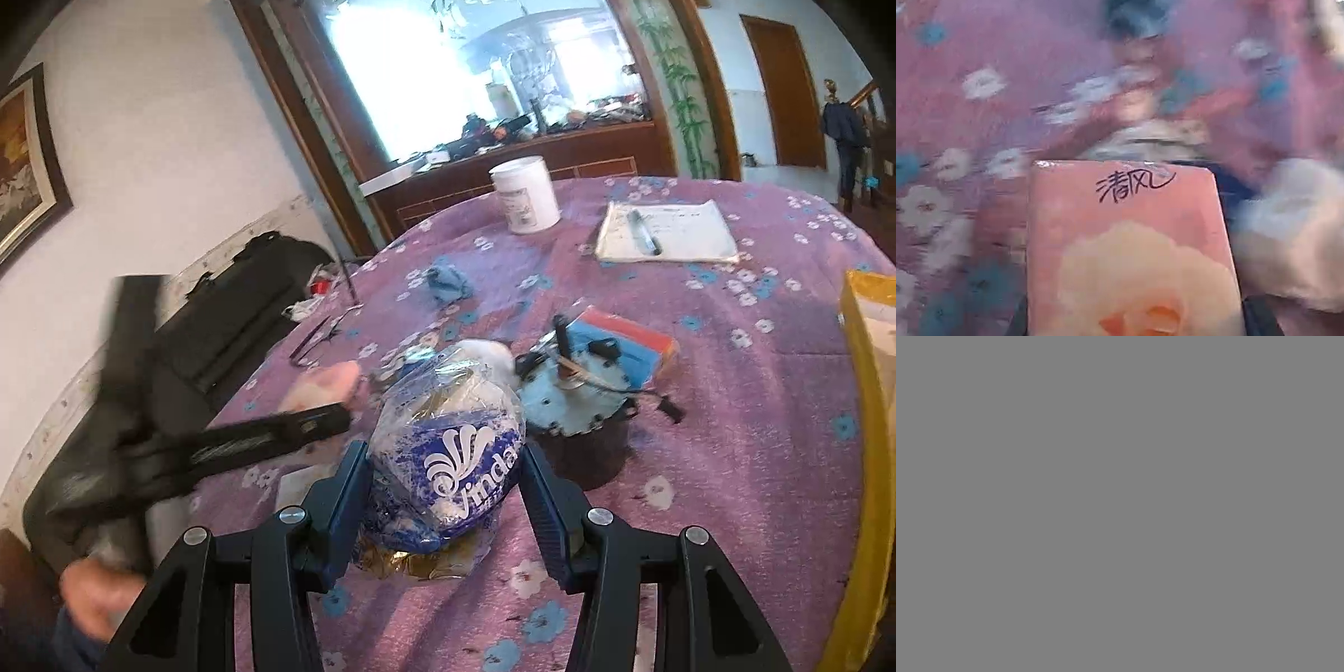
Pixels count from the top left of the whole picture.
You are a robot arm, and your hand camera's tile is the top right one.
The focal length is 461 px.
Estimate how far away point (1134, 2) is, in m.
0.280
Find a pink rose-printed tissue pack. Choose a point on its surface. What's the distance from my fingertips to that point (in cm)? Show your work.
Where the fingertips would meet: at (1144, 306), depth ≈ 13.1 cm
Pink rose-printed tissue pack: at (1135, 295), depth ≈ 10.5 cm
Forward = object depth - fingertip depth = 10.5 - 13.1 = -2.6 cm
Right of the fingertips ≈ -0.2 cm
Down from the fingertips ≈ -0.9 cm
Total distance = √(forward² + right² + down²) = √((-2.6)² + (-0.2)² + (-0.9)²) = 2.8 cm
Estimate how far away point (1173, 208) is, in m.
0.122
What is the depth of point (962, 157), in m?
0.208
